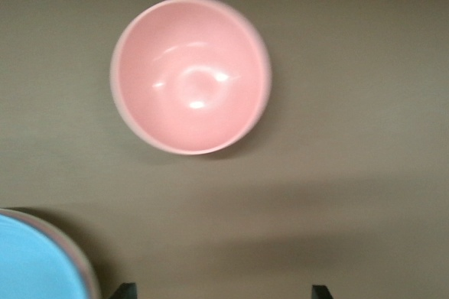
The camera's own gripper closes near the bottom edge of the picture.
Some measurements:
According to the wrist camera, the small pink bowl located at (x=191, y=75) sits relative to the claw's center line at 155 millimeters up.
Right now, the blue plate located at (x=34, y=287) is 261 millimeters from the gripper tips.
Aligning the TCP with the small pink bowl located at (x=191, y=75) requires a shift to the left.
